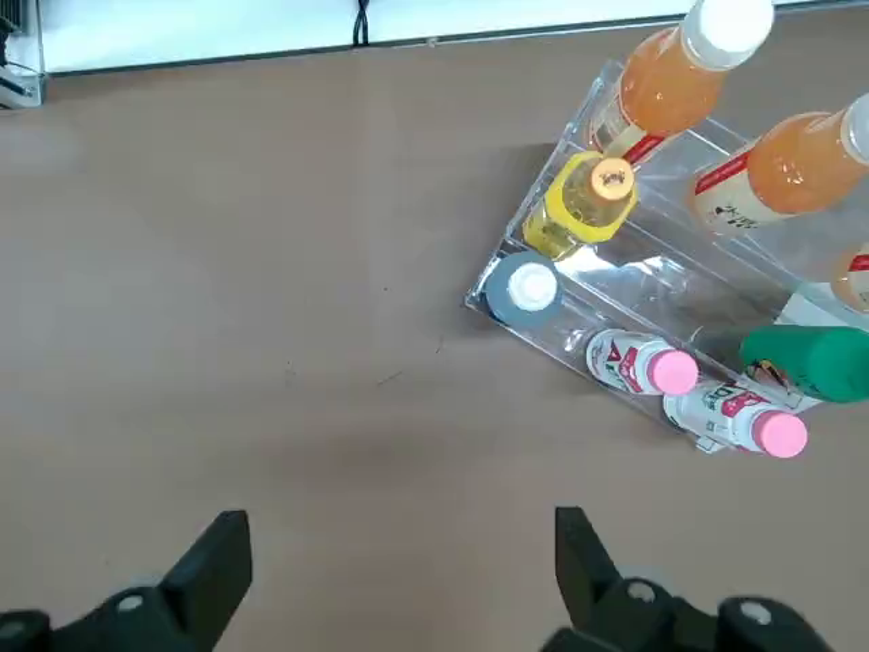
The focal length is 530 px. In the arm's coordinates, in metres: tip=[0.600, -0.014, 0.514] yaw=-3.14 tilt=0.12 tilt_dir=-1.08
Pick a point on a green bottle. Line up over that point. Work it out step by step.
Green bottle: pixel (822, 360)
Going straight down, the gripper lands at: (453, 367)
Error right in the picture ≈ 0.311 m
Error up in the picture ≈ 0.024 m
Picture right, in the arm's axes = (cos(yaw), sin(yaw)) = (cos(-3.14), sin(-3.14)) = (-1.000, -0.002)
Picture up, in the arm's axes = (-sin(yaw), cos(yaw)) = (0.002, -1.000)
Move = error right * picture right + error up * picture up = 0.311 * (-1.000, -0.002) + 0.024 * (0.002, -1.000) = (-0.311, -0.025) m
Goal = tip + move = (0.600, -0.014) + (-0.311, -0.025) = (0.289, -0.039) m
Length of the move = sqrt((-0.311)^2 + (-0.025)^2) = 0.312 m
Lined up already (within 0.02 m)? 0.312 >= 0.02, so no
